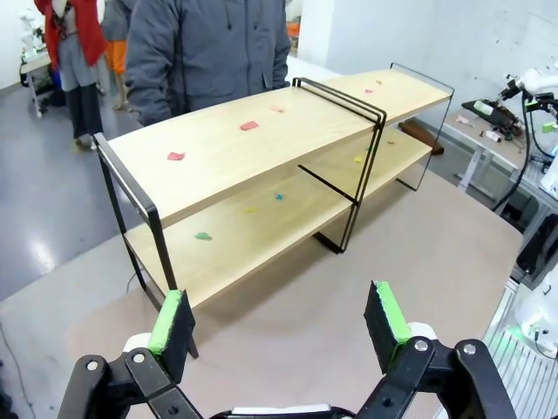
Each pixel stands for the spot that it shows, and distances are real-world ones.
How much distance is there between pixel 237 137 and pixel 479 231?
812 millimetres

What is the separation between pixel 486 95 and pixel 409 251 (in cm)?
301.7

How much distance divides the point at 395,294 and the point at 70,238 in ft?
6.437

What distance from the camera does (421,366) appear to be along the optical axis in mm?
83

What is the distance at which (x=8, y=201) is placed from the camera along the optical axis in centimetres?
188.7

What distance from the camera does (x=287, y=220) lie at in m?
0.578

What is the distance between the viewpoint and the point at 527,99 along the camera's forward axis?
143.5 centimetres

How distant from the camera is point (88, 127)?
243.5cm

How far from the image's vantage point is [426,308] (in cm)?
63.7

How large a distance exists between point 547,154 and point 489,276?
6.275 feet

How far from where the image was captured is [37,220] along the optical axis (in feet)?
5.941

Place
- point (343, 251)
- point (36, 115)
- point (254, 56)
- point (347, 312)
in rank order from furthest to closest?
point (36, 115) → point (254, 56) → point (343, 251) → point (347, 312)

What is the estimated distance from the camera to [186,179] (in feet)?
1.130

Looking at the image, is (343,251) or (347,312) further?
(343,251)

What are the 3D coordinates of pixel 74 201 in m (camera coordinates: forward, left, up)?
(2.005, 1.526, 0.096)

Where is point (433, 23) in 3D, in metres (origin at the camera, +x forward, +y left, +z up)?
(2.714, -1.670, 2.075)

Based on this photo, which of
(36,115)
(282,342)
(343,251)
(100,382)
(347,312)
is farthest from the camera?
(36,115)

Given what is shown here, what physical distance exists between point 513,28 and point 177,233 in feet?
11.540

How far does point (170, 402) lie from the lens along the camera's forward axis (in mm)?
74

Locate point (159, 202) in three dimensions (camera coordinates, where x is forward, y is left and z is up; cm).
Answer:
(31.2, 12.5, 1.2)

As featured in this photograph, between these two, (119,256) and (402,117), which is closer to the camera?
(402,117)

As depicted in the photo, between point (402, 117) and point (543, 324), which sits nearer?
point (402, 117)

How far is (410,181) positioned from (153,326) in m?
0.880
